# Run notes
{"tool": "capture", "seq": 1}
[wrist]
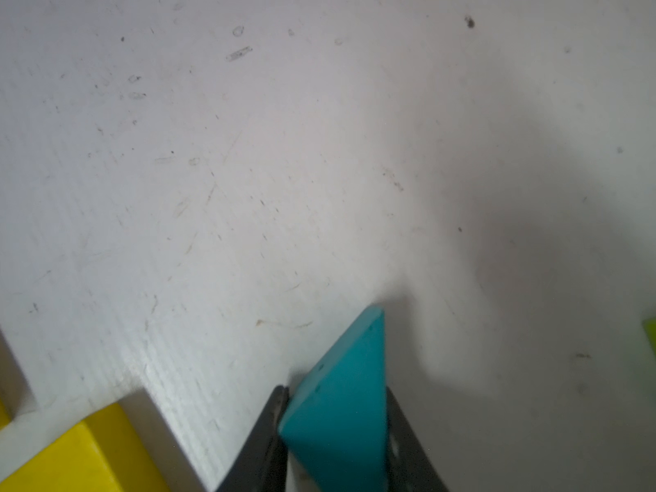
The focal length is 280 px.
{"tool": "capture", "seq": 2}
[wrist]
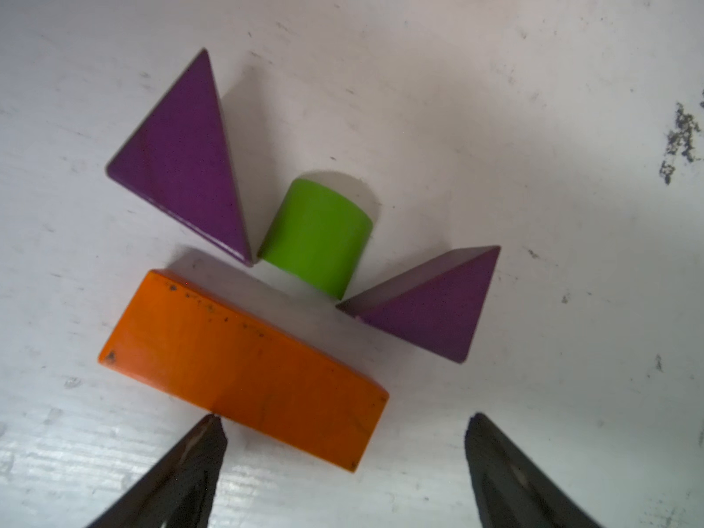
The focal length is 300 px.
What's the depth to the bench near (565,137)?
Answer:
155 millimeters
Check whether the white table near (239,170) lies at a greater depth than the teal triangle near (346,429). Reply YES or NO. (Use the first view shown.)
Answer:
YES
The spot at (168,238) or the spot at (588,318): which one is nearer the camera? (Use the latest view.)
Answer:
the spot at (168,238)
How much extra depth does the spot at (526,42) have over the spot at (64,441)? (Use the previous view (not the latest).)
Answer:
51 millimeters
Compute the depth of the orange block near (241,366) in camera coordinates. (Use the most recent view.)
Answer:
94 millimeters
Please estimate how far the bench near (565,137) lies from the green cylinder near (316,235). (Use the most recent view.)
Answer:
144 millimeters
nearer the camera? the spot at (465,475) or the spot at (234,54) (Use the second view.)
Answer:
the spot at (234,54)
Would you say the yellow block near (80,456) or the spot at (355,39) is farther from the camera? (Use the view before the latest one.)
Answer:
the spot at (355,39)
